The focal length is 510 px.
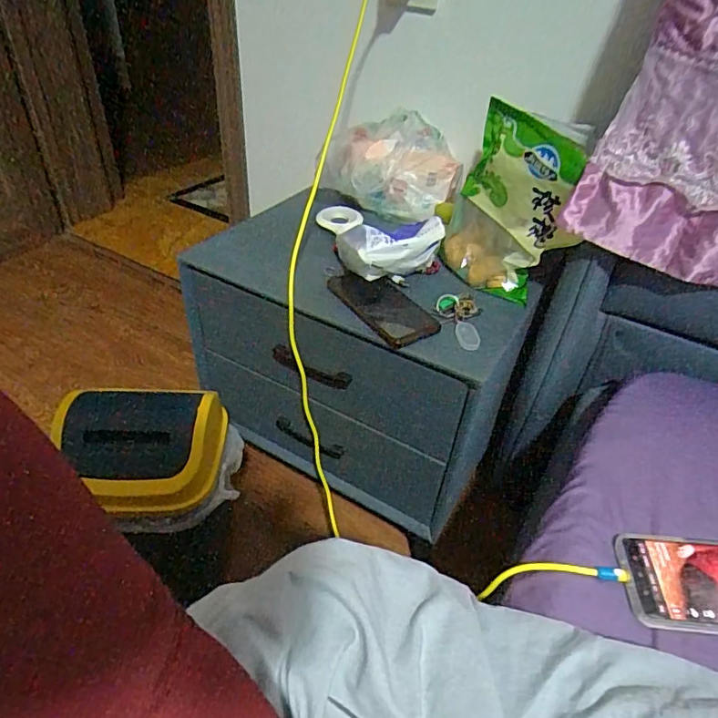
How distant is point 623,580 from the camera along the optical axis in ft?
1.467

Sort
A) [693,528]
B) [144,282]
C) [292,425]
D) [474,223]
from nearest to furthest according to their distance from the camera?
[693,528], [474,223], [292,425], [144,282]

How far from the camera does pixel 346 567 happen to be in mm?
376

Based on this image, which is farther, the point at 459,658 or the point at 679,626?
the point at 679,626

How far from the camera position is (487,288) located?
725 mm

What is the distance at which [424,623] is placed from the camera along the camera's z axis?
37.4 centimetres

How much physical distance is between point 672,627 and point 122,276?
1572 mm

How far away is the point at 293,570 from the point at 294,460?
21.60 inches

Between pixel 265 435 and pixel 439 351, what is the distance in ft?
1.389

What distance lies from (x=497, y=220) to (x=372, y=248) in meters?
0.189

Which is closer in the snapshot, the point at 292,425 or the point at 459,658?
the point at 459,658

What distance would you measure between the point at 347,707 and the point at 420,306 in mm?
475

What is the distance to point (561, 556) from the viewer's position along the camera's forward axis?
1.548 feet

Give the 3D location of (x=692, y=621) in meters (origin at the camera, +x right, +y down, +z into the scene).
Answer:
(0.273, 0.215, 0.418)

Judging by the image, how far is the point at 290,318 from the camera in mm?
708

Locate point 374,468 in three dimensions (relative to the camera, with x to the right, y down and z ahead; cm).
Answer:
(2.5, 17.3, 80.8)

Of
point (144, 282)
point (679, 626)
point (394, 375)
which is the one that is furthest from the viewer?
point (144, 282)

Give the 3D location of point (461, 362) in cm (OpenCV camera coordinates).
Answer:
(12.3, 0.4, 61.3)

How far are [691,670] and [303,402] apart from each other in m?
0.564

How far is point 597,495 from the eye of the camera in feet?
1.705

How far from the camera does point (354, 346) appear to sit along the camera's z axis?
0.675 m

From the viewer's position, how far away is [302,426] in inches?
33.18
